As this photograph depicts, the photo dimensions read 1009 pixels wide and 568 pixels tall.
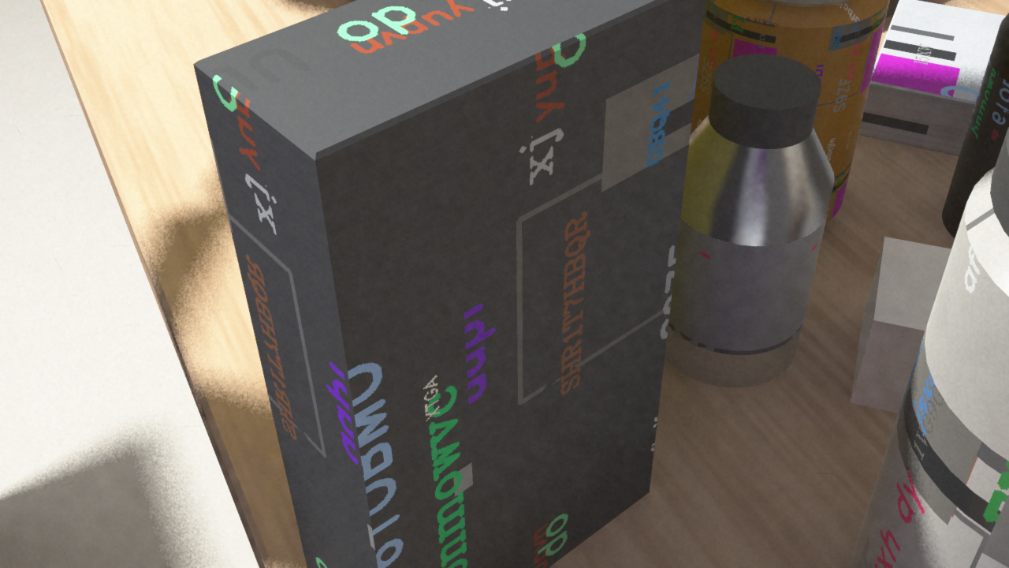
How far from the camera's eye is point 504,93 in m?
0.200

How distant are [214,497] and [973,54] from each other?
1052mm

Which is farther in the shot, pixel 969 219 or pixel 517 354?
pixel 517 354

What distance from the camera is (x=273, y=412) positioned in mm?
263

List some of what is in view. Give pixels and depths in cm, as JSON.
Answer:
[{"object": "bottle", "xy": [749, 224], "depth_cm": 31.8}]

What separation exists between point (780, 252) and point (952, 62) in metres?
0.193

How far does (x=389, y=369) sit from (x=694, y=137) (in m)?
0.149

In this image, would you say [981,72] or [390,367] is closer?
[390,367]

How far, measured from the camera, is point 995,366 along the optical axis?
0.210m

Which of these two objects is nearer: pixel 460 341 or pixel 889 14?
pixel 460 341

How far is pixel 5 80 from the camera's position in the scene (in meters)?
2.020

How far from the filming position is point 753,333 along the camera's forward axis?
34.6 cm

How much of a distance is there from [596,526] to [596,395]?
0.187ft

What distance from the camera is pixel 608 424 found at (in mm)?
291

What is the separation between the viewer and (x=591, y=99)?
0.712 feet

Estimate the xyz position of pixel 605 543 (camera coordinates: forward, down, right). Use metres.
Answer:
(0.318, 0.074, 0.029)

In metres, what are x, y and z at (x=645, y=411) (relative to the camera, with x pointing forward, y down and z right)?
(0.301, 0.034, 0.038)

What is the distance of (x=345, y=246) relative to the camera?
0.193m
